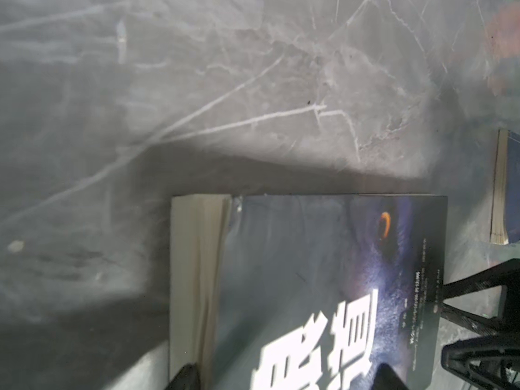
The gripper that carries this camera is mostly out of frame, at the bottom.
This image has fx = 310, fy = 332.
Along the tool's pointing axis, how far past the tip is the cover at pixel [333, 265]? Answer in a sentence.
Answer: The gripper's remaining advance to be level with the cover at pixel [333, 265] is 0.049m.
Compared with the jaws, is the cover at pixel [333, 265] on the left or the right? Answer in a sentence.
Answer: Horizontally, the cover at pixel [333, 265] is offset from the gripper to the right.
